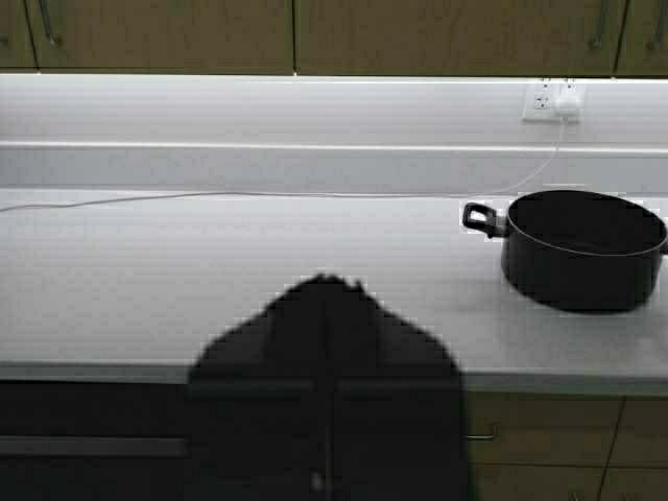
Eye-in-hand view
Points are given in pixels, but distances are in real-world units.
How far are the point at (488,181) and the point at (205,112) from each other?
540 millimeters
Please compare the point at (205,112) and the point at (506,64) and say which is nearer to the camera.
the point at (506,64)
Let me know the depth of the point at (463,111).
1242 millimeters
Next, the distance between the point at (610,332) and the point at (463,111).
522 millimeters
